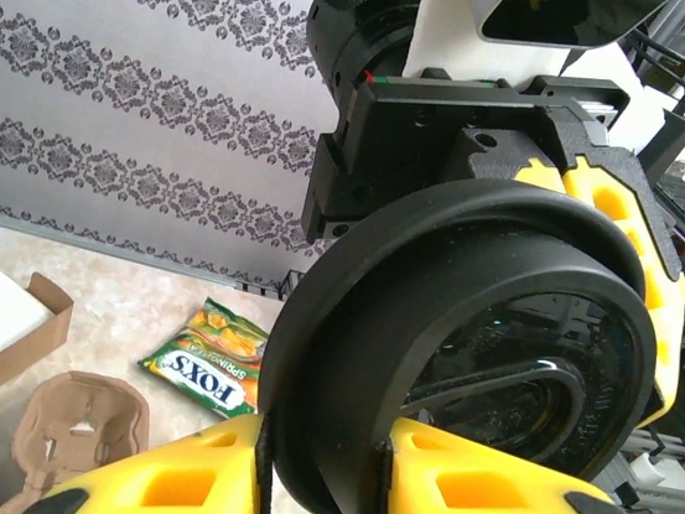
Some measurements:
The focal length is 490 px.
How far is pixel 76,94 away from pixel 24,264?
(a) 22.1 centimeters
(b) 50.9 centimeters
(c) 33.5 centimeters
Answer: a
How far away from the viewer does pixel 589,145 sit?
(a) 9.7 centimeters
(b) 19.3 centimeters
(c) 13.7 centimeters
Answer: c
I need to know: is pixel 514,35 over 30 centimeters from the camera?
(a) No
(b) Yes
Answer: a
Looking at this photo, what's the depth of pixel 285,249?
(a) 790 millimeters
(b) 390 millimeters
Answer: a
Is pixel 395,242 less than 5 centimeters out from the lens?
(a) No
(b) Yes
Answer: a
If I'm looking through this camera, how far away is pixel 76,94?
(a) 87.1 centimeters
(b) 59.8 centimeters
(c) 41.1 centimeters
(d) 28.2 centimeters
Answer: b
